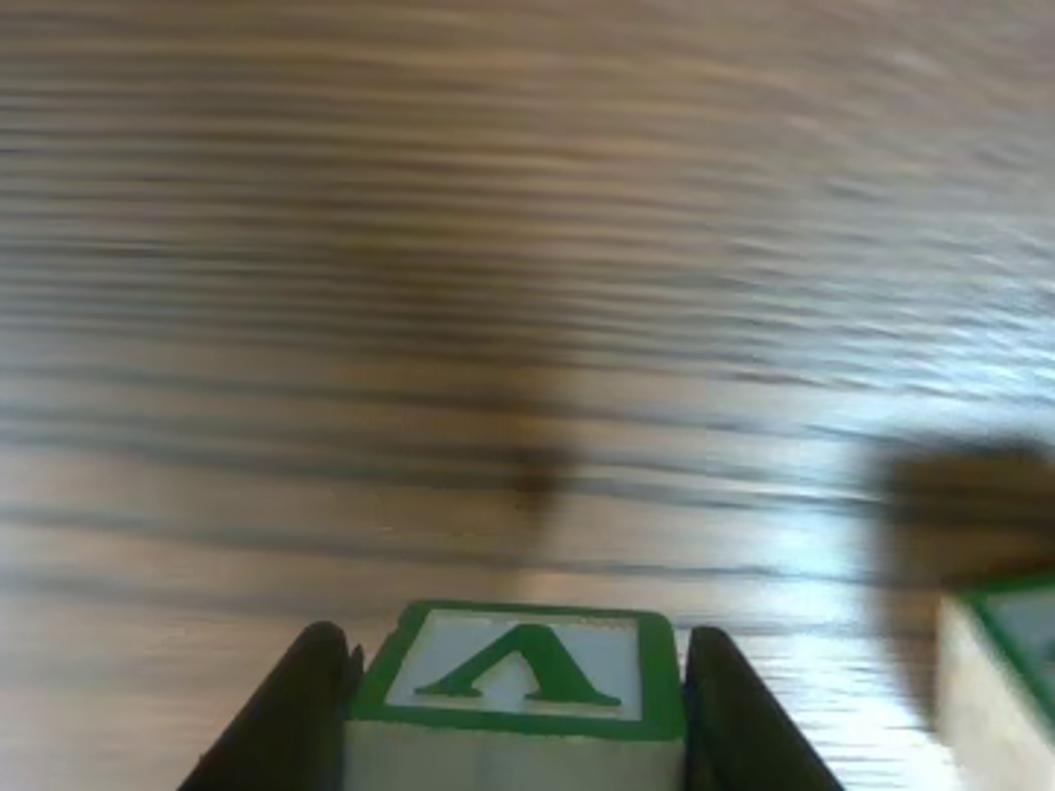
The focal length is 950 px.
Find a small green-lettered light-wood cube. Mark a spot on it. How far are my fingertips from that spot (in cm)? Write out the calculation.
Where the fingertips would meet: pixel (508, 681), depth ≈ 9.5 cm
Small green-lettered light-wood cube: pixel (514, 716), depth ≈ 7.8 cm
Forward = object depth - fingertip depth = 7.8 - 9.5 = -1.7 cm
Right of the fingertips ≈ 0.0 cm
Down from the fingertips ≈ -0.3 cm
Total distance = √(forward² + right² + down²) = √((-1.7)² + 0.0² + (-0.3)²) = 1.7 cm
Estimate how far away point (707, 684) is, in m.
0.080
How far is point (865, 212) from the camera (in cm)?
10.2
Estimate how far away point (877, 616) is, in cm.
12.4
